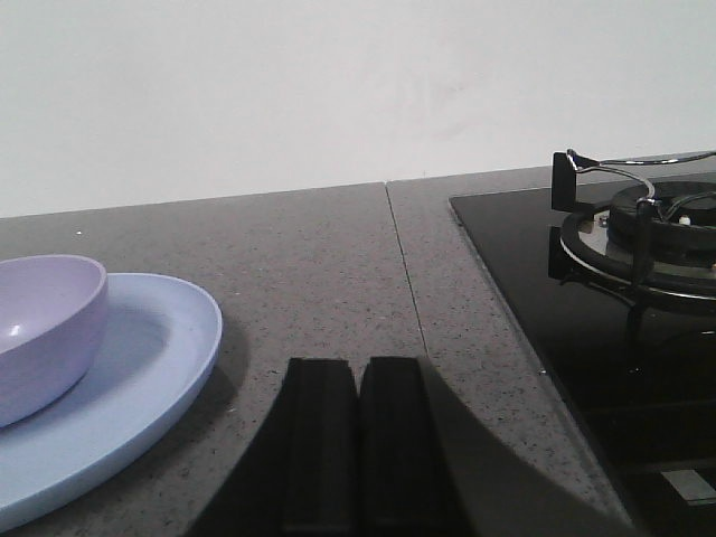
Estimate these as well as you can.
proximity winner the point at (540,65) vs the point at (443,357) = point at (443,357)
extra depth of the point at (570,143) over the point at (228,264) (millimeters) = 179
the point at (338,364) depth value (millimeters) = 109
